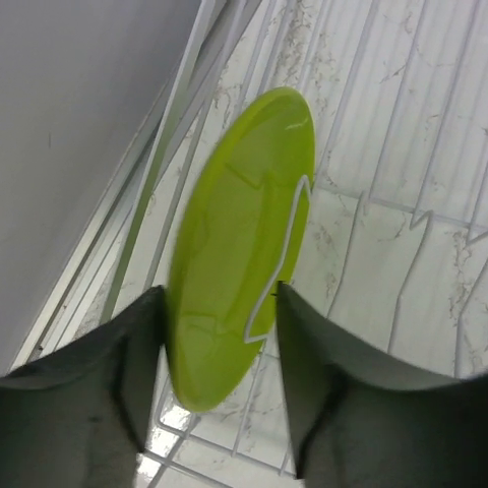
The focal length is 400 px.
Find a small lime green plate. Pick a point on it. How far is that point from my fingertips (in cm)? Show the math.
Where the fingertips would meet: at (219, 295), depth ≈ 14.9 cm
Small lime green plate: at (238, 244), depth ≈ 15.6 cm
Forward = object depth − fingertip depth = 15.6 − 14.9 = 0.7 cm
Right of the fingertips ≈ 0.8 cm
Down from the fingertips ≈ -1.9 cm
Distance = √(forward² + right² + down²) = √(0.7² + 0.8² + (-1.9)²) = 2.2 cm
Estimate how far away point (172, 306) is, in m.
0.131
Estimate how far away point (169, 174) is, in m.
0.283
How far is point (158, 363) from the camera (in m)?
0.134
